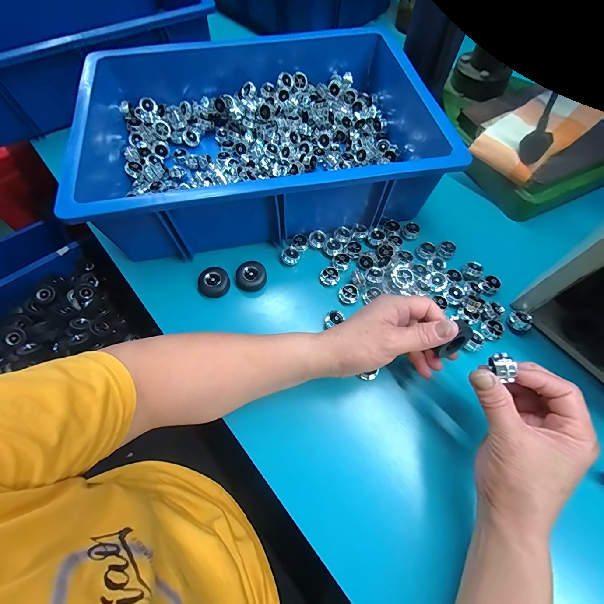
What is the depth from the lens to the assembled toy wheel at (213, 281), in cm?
36.9
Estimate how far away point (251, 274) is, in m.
0.366
